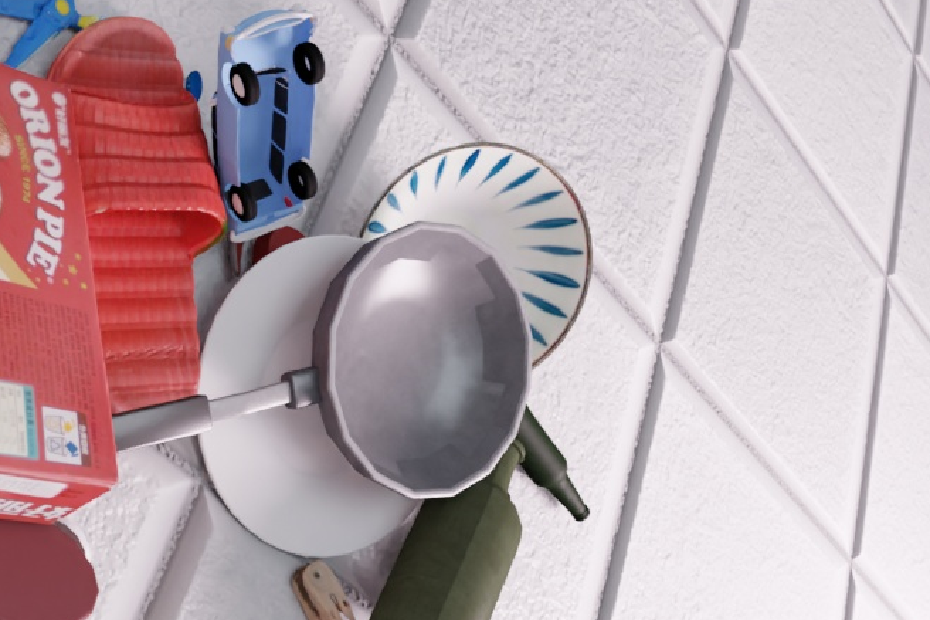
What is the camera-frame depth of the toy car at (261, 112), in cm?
76.3
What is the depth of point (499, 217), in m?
0.888
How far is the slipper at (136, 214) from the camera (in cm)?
74.9
